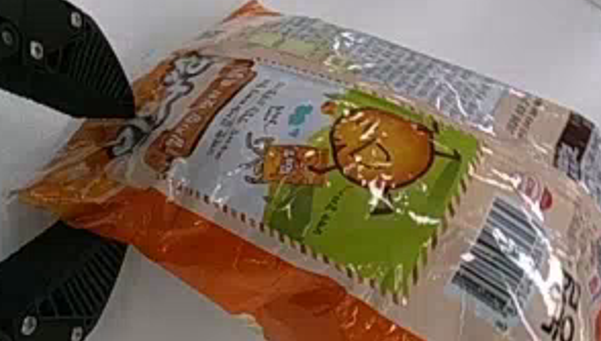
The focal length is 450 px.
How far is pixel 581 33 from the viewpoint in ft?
1.590

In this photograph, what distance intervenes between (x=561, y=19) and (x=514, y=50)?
0.120 meters

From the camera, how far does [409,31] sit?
34.4cm

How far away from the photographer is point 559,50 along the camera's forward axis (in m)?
0.444

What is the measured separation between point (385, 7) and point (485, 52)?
10.3 centimetres

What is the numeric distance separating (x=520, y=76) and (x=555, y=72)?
5.9 cm

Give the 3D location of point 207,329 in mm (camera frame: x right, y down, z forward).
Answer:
(-40, 68, 185)

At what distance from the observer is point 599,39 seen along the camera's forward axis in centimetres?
50.0

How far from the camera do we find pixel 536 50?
0.424 m

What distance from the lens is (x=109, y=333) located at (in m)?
0.166

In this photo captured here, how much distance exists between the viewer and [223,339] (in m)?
0.187

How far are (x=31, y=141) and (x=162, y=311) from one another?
0.090 meters

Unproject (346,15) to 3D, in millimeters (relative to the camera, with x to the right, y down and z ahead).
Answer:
(32, -109, 316)

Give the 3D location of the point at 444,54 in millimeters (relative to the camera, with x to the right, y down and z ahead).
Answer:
(111, -91, 352)

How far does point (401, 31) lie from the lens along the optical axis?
0.338 meters

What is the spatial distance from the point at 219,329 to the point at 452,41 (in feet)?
0.960

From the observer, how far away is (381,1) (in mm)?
343
